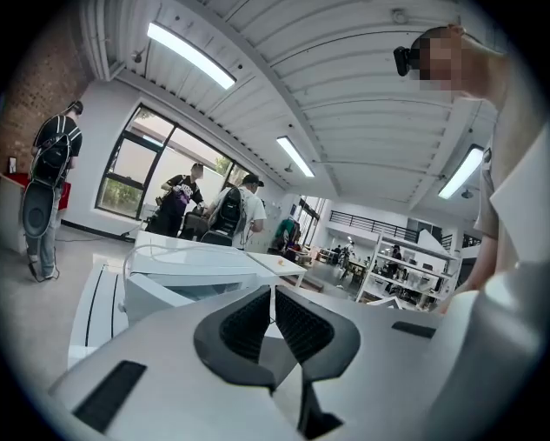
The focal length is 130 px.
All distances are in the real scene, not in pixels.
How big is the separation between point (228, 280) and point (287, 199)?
15.073ft

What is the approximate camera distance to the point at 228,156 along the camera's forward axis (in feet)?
10.666

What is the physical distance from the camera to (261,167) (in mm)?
3648

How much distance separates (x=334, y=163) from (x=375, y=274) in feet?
8.184

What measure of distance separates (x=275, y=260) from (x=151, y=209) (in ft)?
9.270

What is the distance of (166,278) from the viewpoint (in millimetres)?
237

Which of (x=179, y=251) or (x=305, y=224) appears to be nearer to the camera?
(x=179, y=251)

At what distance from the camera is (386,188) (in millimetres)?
2510

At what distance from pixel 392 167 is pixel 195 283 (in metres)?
2.858

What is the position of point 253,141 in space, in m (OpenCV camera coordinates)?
(-0.500, -1.837, 2.758)

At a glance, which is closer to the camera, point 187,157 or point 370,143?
point 370,143

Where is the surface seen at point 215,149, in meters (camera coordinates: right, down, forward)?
(-1.500, -1.822, 2.945)

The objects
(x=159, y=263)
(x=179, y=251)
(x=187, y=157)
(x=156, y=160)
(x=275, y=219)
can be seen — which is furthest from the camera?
(x=275, y=219)

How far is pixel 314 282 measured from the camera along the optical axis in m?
3.270

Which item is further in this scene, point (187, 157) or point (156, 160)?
point (187, 157)

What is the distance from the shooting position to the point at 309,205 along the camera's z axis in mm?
4851

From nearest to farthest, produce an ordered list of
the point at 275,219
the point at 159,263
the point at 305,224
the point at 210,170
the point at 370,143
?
the point at 159,263 → the point at 370,143 → the point at 210,170 → the point at 275,219 → the point at 305,224

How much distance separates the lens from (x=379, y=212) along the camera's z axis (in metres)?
4.294

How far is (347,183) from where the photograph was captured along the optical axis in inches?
123.65

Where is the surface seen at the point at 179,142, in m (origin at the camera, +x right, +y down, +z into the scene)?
(-2.130, -1.757, 2.296)

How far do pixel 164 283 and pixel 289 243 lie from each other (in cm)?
464.6

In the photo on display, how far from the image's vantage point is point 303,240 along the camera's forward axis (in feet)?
16.927

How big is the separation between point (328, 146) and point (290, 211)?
3073mm
